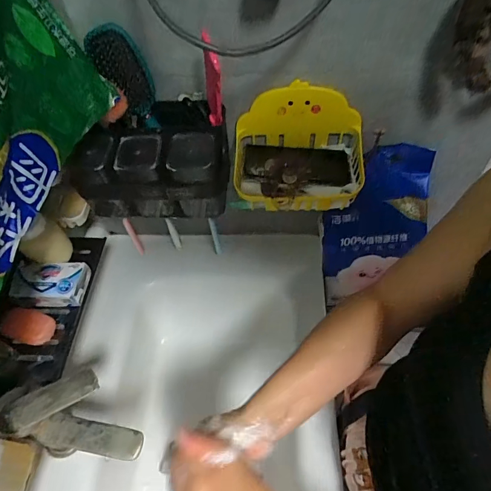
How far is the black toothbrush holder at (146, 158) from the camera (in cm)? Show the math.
Endpoints: (66, 162), (230, 162)
Physical size ≈ 24.7 cm
Apparent size = 230 - 66 = 164 px
Focal length ≈ 370 px
Distance from the camera = focal length * physical size / apparent size = 370 * 24.7 / 164 = 55.7 cm
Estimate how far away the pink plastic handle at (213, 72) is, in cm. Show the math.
Endpoints: (208, 34), (215, 126)
Physical size ≈ 11.2 cm
Apparent size = sqrt((215 - 208)^2 + (126 - 34)^2) = 92 px
Distance from the camera = focal length * physical size / apparent size = 370 * 11.2 / 92 = 45.0 cm
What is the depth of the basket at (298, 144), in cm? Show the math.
Endpoints: (235, 144), (362, 144)
Physical size ≈ 18.9 cm
Apparent size = 362 - 235 = 127 px
Distance from the camera = focal length * physical size / apparent size = 370 * 18.9 / 127 = 55.1 cm
